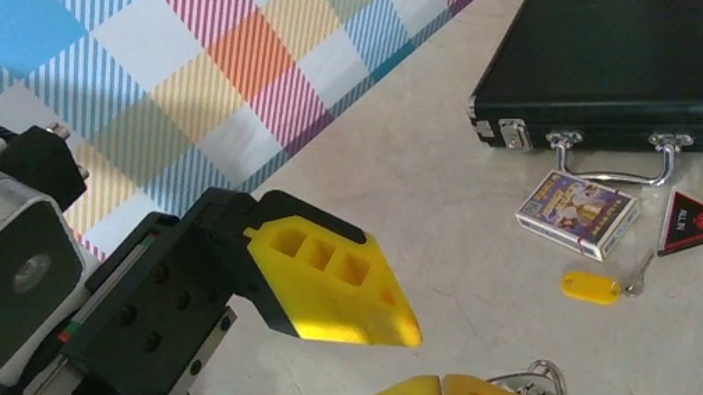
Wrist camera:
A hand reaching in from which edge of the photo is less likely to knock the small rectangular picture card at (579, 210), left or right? left
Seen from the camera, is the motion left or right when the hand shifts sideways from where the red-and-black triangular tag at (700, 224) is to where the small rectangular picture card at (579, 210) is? left
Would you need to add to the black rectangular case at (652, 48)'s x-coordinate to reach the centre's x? no
